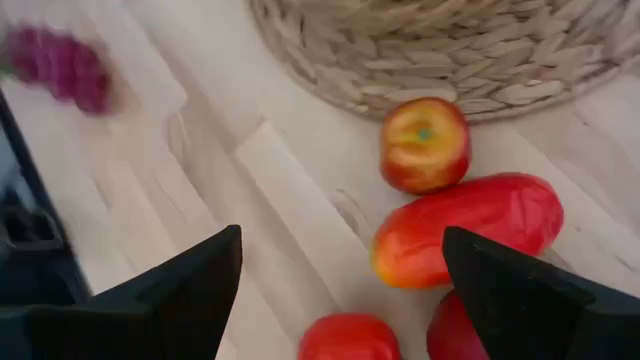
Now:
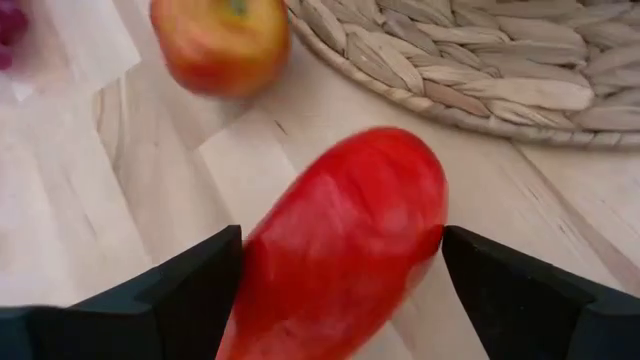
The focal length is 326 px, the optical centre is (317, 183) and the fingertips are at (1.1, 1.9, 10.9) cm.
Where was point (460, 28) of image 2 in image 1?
[382, 60]
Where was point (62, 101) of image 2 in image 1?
[141, 131]
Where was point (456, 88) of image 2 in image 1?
[382, 97]
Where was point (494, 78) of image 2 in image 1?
[401, 90]
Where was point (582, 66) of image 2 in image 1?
[451, 77]
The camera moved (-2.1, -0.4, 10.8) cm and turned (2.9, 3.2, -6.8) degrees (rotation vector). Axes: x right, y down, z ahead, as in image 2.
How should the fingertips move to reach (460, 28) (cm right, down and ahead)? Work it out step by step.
In image 1: (382, 60)
Lens distortion: small
Without the rotation = (382, 60) rotated by (-2.9, -3.2, 6.8) degrees = (375, 87)
Disparity in x = 375 − 460 = -85 px
Pixels from centre = 375 − 317 = 58 px
Depth = (focal length × move right − pixels from centre × move ahead) ÷ disparity = (326 × (-2.1) − 58 × 10.8) ÷ (-85) = (-684.6 − 626.4) ÷ (-85) = -1311 ÷ (-85) = 15.4 cm
Right of the camera = (x − centre x) × depth ÷ focal length = (460 − 317) × 15.4 ÷ 326 = 6.8 cm
Down from the camera = (y − centre y) × depth ÷ focal length = (28 − 183) × 15.4 ÷ 326 = -7.3 cm
Offset = (right, down, depth) − fingertips = (6.8, -7.3, 15.4) − (1.1, 1.9, 10.9) = (5.7, -9.2, 4.5) cm
Between the fingers? no
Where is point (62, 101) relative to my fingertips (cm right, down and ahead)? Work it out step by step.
In image 1: (141, 131)
Lens distortion: small
Without the rotation = (141, 131) rotated by (-2.9, -3.2, 6.8) degrees = (125, 124)
Disparity in x = 125 − 62 = 63 px
Pixels from centre = 125 − 317 = -192 px
Depth = (focal length × move right − pixels from centre × move ahead) ÷ disparity = (326 × (-2.1) − (-192) × 10.8) ÷ 63 = (-684.6 − (-2073.6)) ÷ 63 = 1389 ÷ 63 = 22.0 cm
Right of the camera ≈ -17.5 cm
Down from the camera ≈ -5.6 cm
Offset = (right, down, depth) − fingertips = (-17.5, -5.6, 22.0) − (1.1, 1.9, 10.9) = (-18.6, -7.5, 11.1) cm
Between the fingers? no
